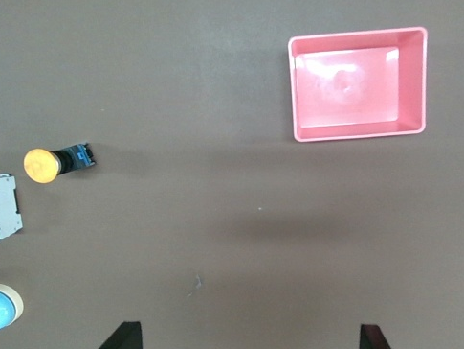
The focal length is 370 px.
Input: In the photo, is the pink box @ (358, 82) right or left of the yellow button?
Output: right
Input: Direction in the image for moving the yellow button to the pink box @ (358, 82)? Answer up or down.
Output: up
